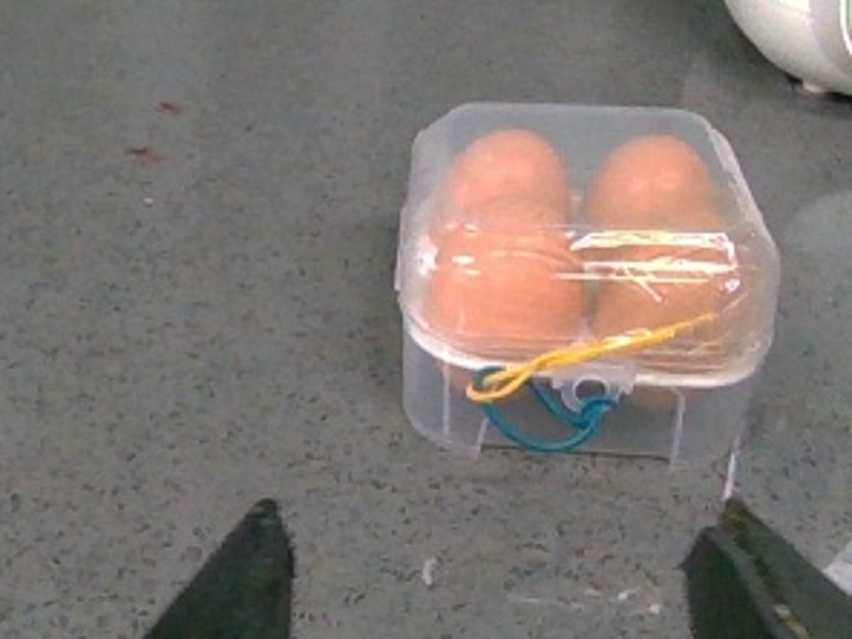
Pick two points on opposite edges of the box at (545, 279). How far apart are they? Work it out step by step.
True span ~ 10.0 cm
Edges: (395, 273), (775, 290)
Span in the image = sqrt((775 - 395)**2 + (290 - 273)**2) = 380 px
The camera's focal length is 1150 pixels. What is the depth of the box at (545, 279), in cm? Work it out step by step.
Distance from the camera = focal length * true span / span in the image = 1150 * 10.0 / 380 = 30.3 cm
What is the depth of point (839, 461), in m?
0.32
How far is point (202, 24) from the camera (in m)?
0.60
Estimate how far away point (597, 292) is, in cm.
29.9
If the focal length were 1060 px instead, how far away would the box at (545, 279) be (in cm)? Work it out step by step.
Distance from the camera = focal length * true span / span in the image = 1060 * 10.0 / 380 = 27.9 cm
